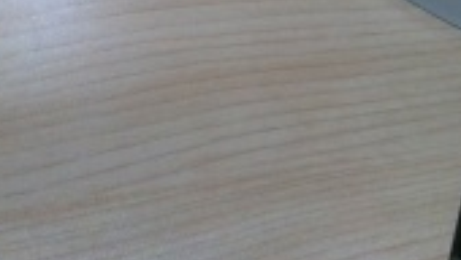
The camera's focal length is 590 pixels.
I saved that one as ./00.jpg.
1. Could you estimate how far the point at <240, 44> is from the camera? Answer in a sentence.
It's about 18.1cm away.
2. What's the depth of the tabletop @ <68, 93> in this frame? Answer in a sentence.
I'd say 14.6cm.
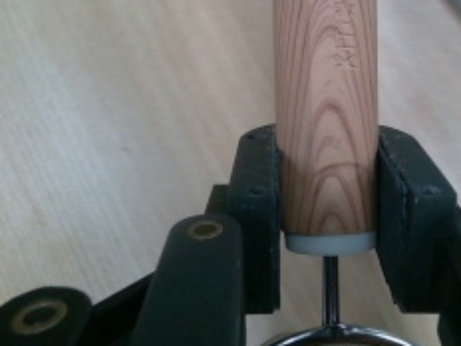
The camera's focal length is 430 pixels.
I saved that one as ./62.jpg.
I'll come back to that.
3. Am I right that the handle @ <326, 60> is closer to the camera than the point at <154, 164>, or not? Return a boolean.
true
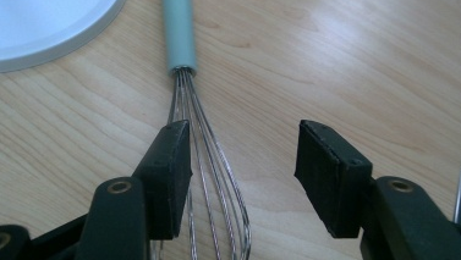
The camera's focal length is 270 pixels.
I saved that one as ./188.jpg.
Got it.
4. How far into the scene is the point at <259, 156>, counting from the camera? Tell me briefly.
Estimated at 20.0cm.
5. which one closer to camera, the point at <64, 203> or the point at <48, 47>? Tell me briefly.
The point at <64, 203>.
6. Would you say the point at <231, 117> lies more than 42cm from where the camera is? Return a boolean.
false
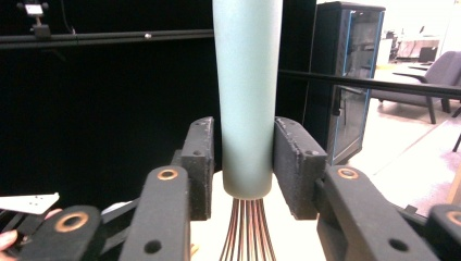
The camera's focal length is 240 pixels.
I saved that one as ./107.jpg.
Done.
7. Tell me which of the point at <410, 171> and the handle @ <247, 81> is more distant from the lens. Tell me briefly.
Probably the point at <410, 171>.
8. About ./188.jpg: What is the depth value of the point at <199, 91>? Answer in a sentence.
The point at <199, 91> sits about 21.2cm away.
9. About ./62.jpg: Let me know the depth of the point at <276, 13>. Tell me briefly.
About 9.4cm.
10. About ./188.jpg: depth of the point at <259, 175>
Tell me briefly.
19.4cm, roughly.
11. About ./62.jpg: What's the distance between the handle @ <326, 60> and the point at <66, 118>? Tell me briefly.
Roughly 9.9cm in a straight line.
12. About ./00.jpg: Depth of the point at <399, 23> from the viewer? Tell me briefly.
About 21.6cm.
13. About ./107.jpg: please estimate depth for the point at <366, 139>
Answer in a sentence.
The camera is 229.0cm from the point at <366, 139>.
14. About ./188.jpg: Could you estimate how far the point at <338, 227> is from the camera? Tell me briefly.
Close to 7.8cm.
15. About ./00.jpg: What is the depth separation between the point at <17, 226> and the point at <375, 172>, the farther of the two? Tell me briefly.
About 4.7cm further away.
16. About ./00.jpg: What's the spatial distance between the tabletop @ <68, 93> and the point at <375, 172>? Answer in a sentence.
It comes to 8.3cm.
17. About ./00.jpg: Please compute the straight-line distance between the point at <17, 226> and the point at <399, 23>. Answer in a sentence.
I get 15.1cm.
